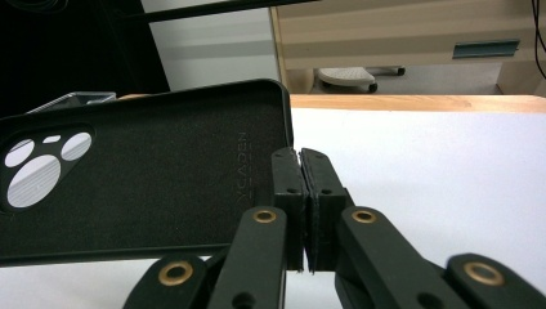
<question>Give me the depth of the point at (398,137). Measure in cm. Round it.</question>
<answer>Approximately 32cm.</answer>
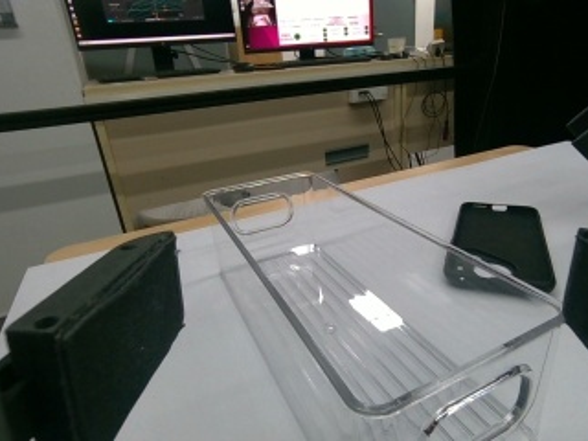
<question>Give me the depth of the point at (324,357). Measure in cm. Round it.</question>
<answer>Approximately 13cm.</answer>
